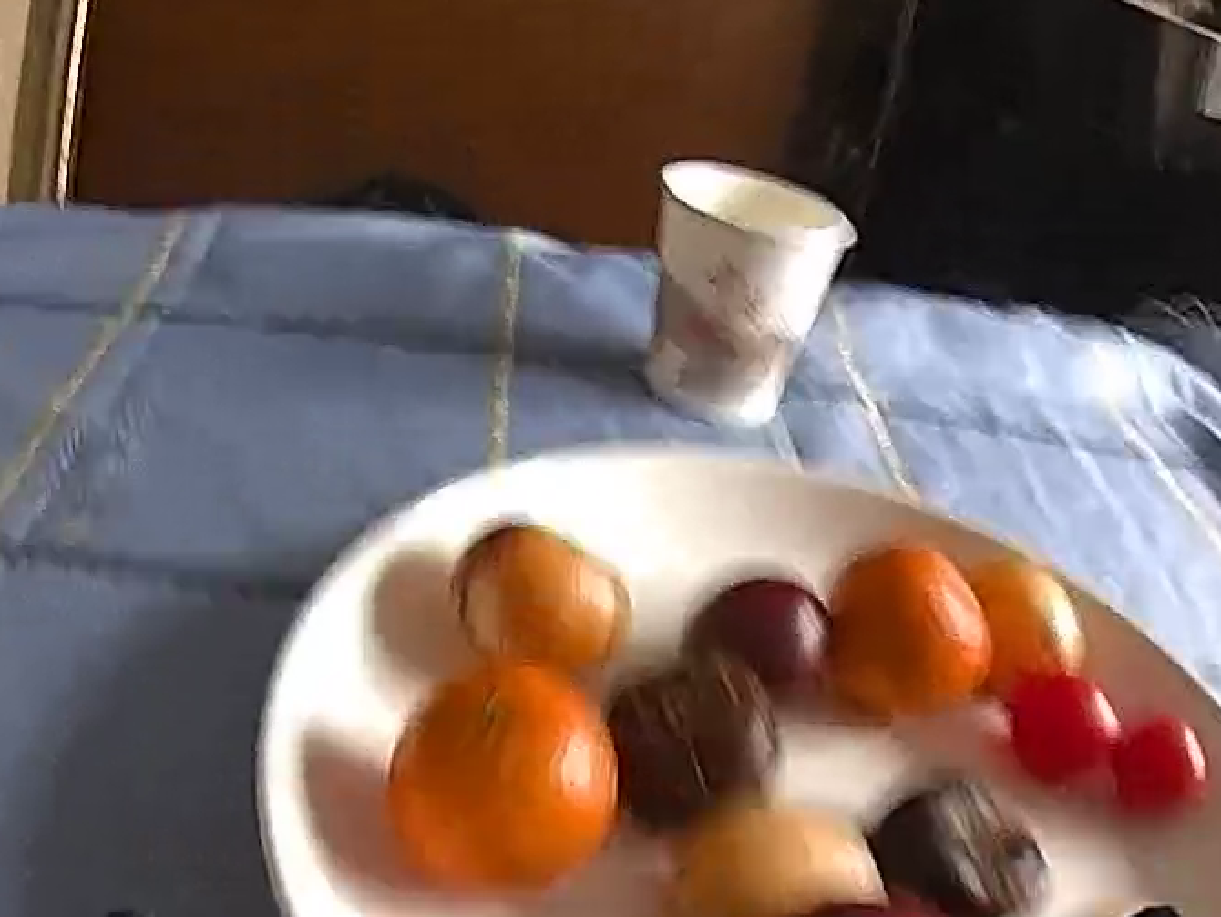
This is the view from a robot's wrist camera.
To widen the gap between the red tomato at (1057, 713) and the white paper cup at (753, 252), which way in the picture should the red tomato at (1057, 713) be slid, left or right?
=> Right.
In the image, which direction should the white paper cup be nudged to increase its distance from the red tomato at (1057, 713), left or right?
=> Left.
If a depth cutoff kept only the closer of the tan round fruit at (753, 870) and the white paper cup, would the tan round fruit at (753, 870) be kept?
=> Yes.
